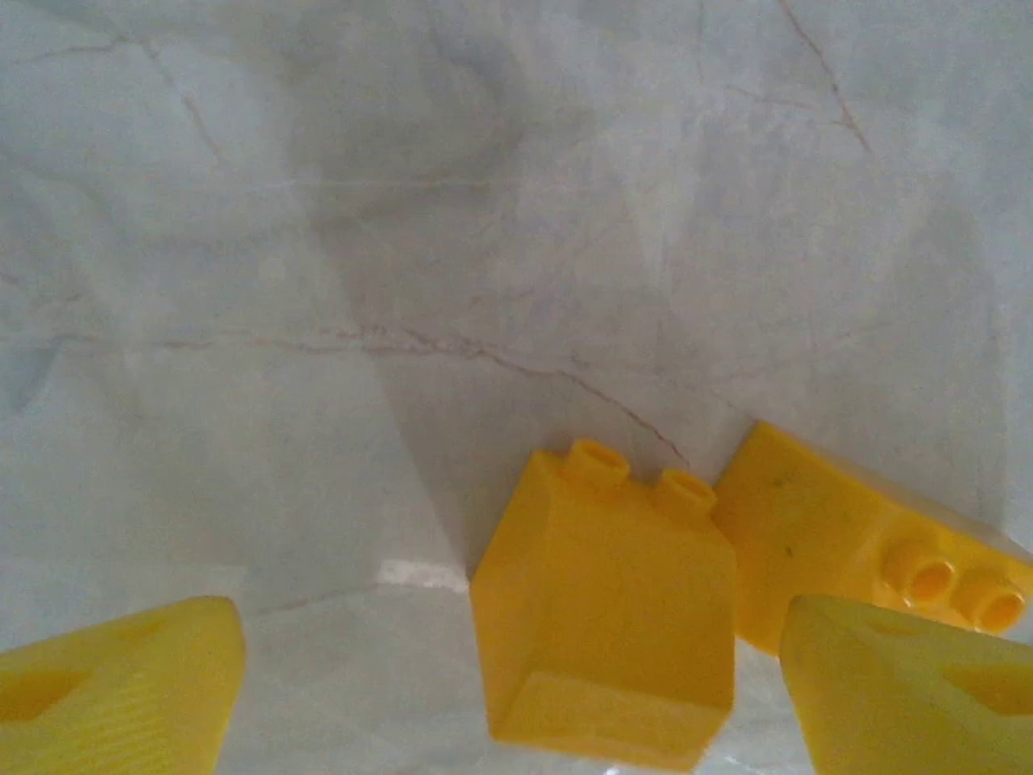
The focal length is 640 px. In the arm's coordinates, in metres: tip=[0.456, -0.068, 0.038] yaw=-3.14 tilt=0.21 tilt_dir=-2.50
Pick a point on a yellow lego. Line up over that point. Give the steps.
Yellow lego: at (601, 590)
Spot straight below the gripper: (512, 629)
Gap right in the image ≈ 0.012 m
Gap up in the image ≈ 0.009 m
Image right, in the arm's axes = (cos(yaw), sin(yaw)) = (cos(-3.14), sin(-3.14)) = (-1.000, -0.002)
Image up, in the arm's axes = (-sin(yaw), cos(yaw)) = (0.002, -1.000)
Move = gap right × image right + gap up × image up = 0.012 × (-1.000, -0.002) + 0.009 × (0.002, -1.000) = (-0.012, -0.009) m
New position = tip + move = (0.456, -0.068) + (-0.012, -0.009) = (0.444, -0.077) m
Length of the move = √((-0.012)² + (-0.009)²) = 0.015 m
Lined up before moving (within 0.02 m)? 0.015 < 0.02, so yes
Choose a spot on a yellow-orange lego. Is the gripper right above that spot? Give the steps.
Yellow-orange lego: at (815, 525)
Spot straight below the gripper: (512, 629)
Gap right in the image ≈ 0.048 m
Gap up in the image ≈ 0.011 m
Image right, in the arm's axes = (cos(yaw), sin(yaw)) = (cos(-3.14), sin(-3.14)) = (-1.000, -0.002)
Image up, in the arm's axes = (-sin(yaw), cos(yaw)) = (0.002, -1.000)
Move = gap right × image right + gap up × image up = 0.048 × (-1.000, -0.002) + 0.011 × (0.002, -1.000) = (-0.048, -0.011) m
New position = tip + move = (0.456, -0.068) + (-0.048, -0.011) = (0.408, -0.079) m
Length of the move = √((-0.048)² + (-0.011)²) = 0.049 m
Lined up (within 0.02 m)? 0.049 ≥ 0.02, so no
